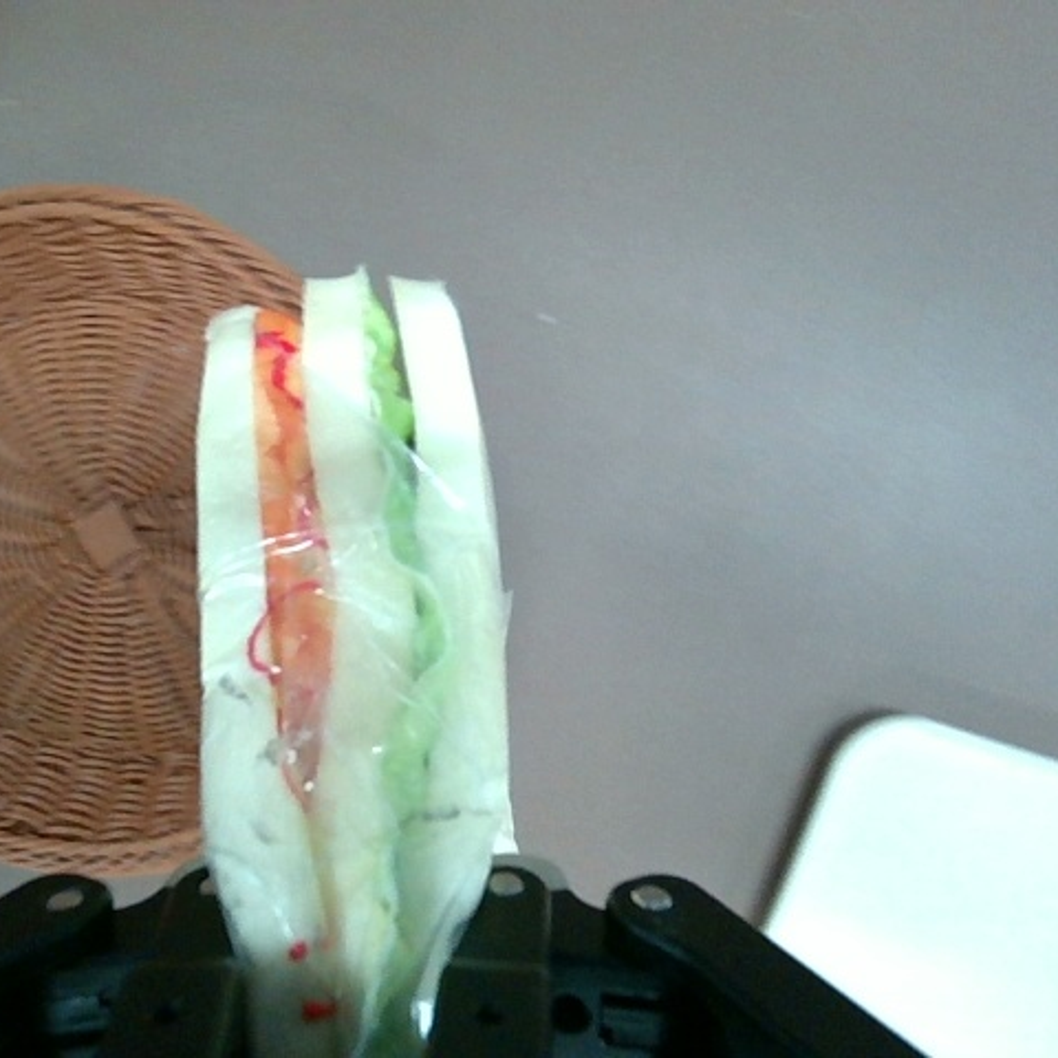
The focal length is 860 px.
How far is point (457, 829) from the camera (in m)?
0.107
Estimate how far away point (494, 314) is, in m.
0.385
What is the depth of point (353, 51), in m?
0.376
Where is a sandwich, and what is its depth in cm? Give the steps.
Location: (351, 640)
Edges: (201, 668), (503, 660)
Size in the image = √((503 − 201)² + (668 − 660)²) = 302 px
True size ≈ 4.0 cm
Distance from the camera = focal length × true size ÷ size in the image = 860 × 4.0 ÷ 302 = 11.4 cm
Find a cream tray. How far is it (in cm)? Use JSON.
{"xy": [986, 882], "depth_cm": 39.9}
